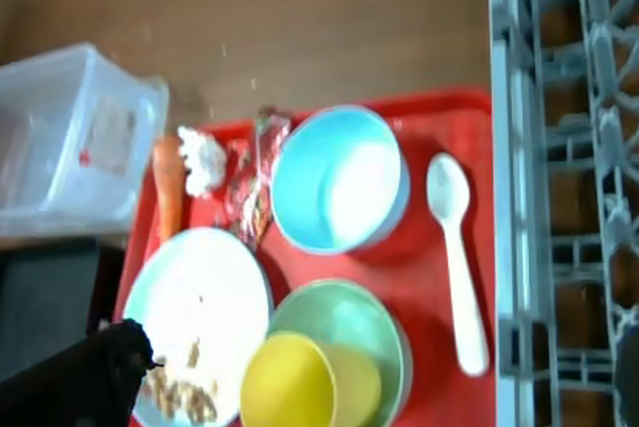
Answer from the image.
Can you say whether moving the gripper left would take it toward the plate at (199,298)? Yes.
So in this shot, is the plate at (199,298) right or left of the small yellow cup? left
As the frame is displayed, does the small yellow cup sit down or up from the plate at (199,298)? down
